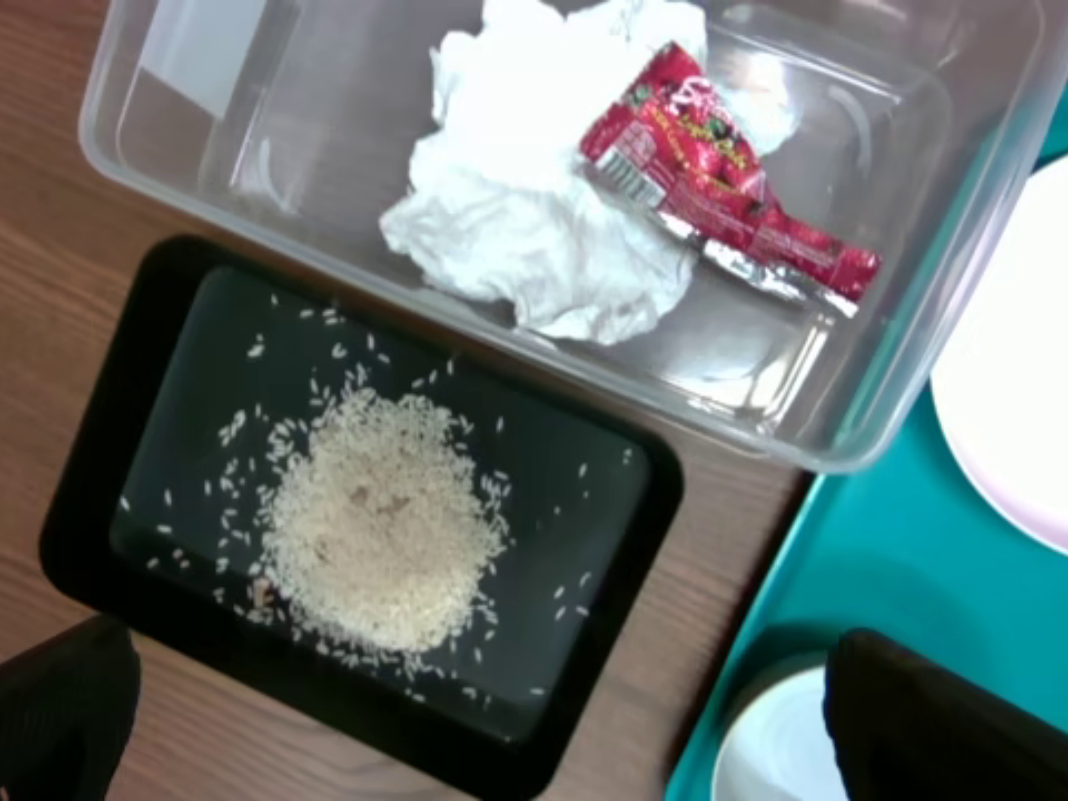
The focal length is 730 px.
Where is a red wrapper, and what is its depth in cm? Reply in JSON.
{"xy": [668, 147], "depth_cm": 31.3}
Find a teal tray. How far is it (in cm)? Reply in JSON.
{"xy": [906, 564], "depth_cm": 33.6}
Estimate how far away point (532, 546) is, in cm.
35.9
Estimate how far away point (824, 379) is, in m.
0.34
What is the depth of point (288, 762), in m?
0.39
